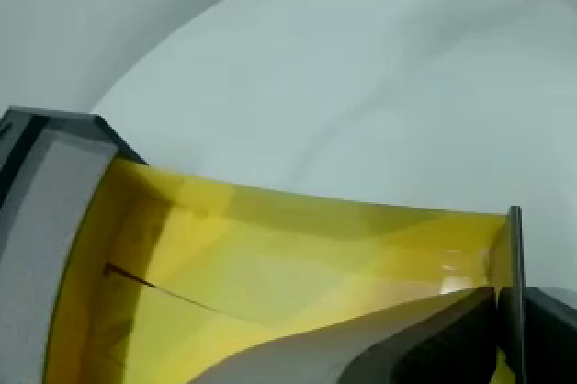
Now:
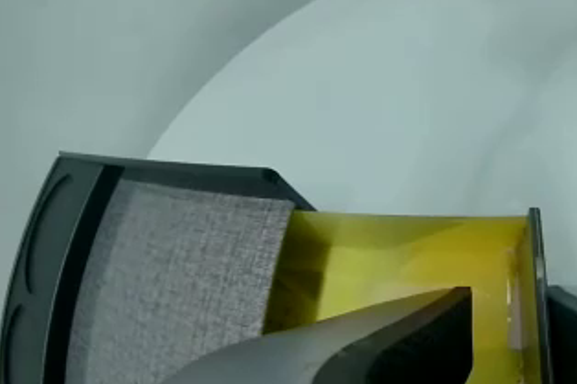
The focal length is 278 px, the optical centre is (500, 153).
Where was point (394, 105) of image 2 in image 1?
[272, 71]
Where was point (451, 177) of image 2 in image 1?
[288, 135]
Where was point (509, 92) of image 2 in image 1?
[380, 60]
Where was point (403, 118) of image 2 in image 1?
[273, 82]
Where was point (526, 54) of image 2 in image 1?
[417, 26]
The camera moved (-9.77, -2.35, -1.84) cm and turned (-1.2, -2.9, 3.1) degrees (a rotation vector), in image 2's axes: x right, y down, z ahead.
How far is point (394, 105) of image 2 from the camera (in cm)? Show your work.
Same point in image 1: (272, 71)
Lens distortion: too large to triangulate
Depth ≈ 21.6 cm
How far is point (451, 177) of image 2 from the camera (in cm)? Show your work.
Same point in image 1: (288, 135)
Lens distortion: too large to triangulate
Depth ≈ 18.1 cm
